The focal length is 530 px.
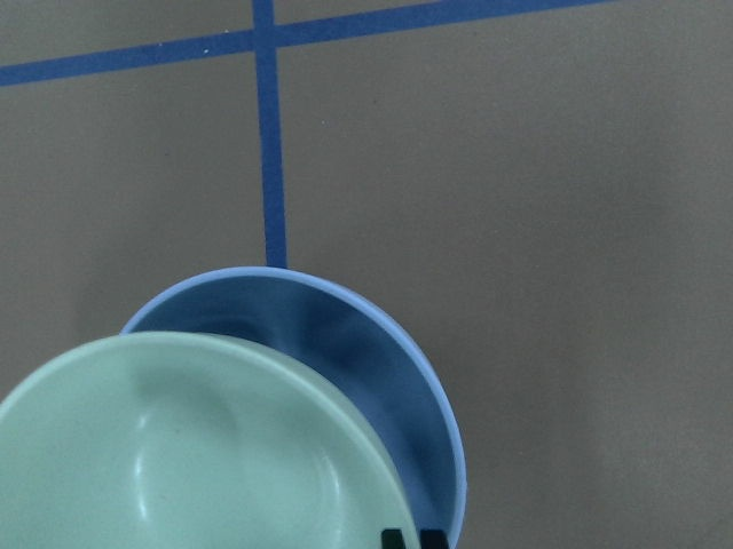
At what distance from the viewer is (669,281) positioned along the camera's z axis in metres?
0.210

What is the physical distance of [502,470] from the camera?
22.3 cm

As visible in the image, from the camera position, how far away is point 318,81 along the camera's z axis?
235mm

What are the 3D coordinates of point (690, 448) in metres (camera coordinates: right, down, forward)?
(0.128, 0.070, 0.209)

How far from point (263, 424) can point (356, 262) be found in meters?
0.080

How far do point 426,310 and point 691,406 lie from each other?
0.364 feet

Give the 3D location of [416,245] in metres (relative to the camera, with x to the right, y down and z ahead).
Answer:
(0.021, -0.012, 0.228)

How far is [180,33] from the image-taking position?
0.810 feet

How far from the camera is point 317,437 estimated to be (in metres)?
0.187

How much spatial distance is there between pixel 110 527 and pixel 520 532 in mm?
161

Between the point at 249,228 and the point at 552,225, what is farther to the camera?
the point at 249,228

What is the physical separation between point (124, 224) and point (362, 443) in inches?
6.38

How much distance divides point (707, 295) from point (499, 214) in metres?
0.086

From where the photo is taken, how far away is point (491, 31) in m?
0.221

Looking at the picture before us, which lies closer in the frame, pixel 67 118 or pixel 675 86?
pixel 675 86

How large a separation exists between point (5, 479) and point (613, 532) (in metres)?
0.225

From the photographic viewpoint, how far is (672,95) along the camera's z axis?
0.682 ft

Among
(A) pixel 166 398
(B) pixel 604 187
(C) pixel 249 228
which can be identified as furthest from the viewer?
(C) pixel 249 228

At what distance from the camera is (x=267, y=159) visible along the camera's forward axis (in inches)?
9.44

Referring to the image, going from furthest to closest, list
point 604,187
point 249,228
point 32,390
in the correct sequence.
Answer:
1. point 249,228
2. point 604,187
3. point 32,390

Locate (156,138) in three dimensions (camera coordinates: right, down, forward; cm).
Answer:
(-10.0, -6.3, 25.0)

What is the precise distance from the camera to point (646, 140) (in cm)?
21.0
